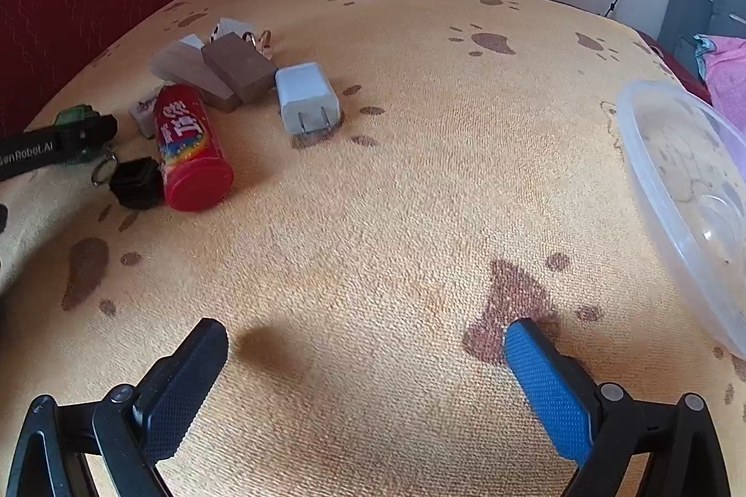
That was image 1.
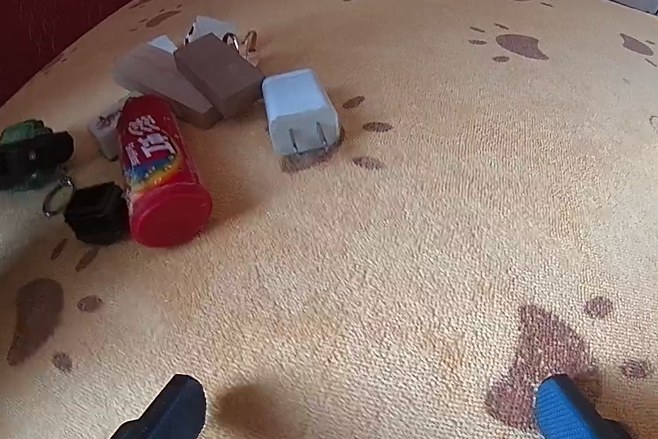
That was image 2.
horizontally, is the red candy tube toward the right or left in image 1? left
